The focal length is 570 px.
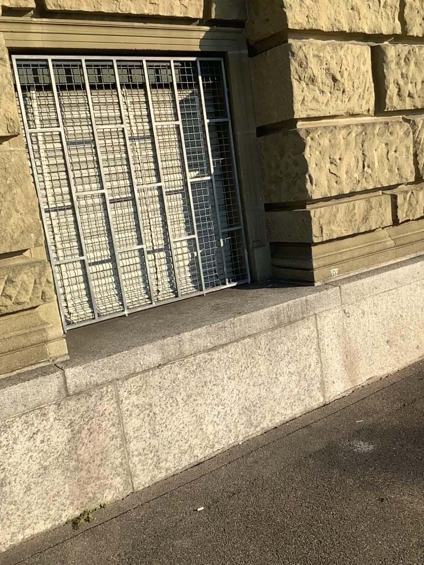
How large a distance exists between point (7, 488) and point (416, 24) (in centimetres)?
396

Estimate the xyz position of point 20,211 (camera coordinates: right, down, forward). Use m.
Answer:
(-0.86, -0.32, 2.55)

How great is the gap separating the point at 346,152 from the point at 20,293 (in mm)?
2303

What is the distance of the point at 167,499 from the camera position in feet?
8.99

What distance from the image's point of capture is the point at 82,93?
3335 mm

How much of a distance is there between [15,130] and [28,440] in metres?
1.38

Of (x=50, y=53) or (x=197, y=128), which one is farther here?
(x=197, y=128)

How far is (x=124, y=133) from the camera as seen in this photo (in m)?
3.52

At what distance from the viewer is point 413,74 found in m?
4.06

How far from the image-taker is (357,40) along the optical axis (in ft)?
12.3

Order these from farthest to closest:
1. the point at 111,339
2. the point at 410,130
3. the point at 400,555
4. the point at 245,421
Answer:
the point at 410,130, the point at 245,421, the point at 111,339, the point at 400,555

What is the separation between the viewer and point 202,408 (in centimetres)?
307

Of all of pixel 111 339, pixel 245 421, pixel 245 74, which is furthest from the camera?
pixel 245 74

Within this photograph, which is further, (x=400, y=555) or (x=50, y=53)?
(x=50, y=53)

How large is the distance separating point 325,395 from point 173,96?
215 cm

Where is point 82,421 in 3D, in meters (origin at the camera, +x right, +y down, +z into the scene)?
(-0.61, 0.65, 2.67)

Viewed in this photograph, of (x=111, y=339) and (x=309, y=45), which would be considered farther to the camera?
(x=309, y=45)

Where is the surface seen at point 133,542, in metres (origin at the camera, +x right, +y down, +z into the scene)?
(-0.34, 1.12, 2.46)

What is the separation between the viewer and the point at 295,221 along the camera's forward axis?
12.4 ft

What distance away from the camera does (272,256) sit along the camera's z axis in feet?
12.8

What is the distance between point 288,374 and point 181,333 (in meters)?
0.82

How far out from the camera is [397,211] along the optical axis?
4.08 meters

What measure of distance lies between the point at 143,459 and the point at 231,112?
7.62 ft
